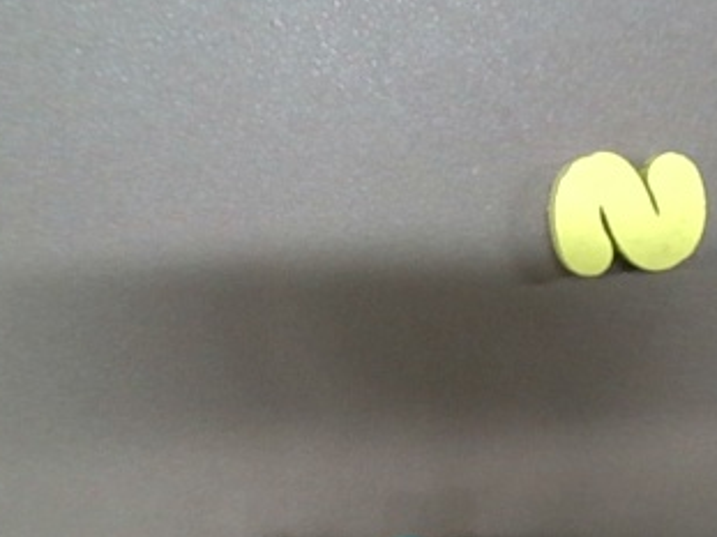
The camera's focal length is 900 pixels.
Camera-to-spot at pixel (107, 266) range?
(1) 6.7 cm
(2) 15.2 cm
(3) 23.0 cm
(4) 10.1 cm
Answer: 2
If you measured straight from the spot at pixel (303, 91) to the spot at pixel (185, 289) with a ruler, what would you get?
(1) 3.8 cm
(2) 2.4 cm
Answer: 1
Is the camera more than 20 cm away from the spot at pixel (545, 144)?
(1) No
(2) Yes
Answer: 1
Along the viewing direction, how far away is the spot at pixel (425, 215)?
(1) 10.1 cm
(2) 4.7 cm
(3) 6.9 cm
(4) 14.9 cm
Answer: 4
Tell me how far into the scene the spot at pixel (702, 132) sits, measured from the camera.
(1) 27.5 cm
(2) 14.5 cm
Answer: 2
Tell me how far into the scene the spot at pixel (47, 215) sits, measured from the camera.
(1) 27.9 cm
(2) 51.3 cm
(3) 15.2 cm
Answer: 3
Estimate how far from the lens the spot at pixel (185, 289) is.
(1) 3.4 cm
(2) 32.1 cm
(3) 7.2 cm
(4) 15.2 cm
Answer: 4
